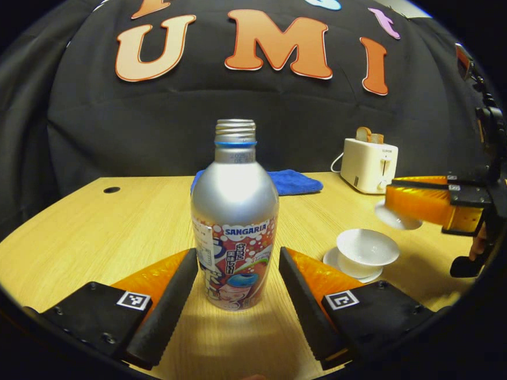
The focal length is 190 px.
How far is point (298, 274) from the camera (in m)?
0.100
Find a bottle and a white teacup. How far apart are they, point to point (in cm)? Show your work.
Bottle: pixel (235, 203), depth ≈ 10.0 cm
White teacup: pixel (369, 250), depth ≈ 15.5 cm
Offset in the image plane ≈ 17.6 cm
Depth offset = 15.5 - 10.0 = 5.5 cm
Total distance = √(offset in the image plane² + depth offset²) = √(17.6² + 5.5²) = 18.4 cm
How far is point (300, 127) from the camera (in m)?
0.549
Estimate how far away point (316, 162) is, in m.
0.609
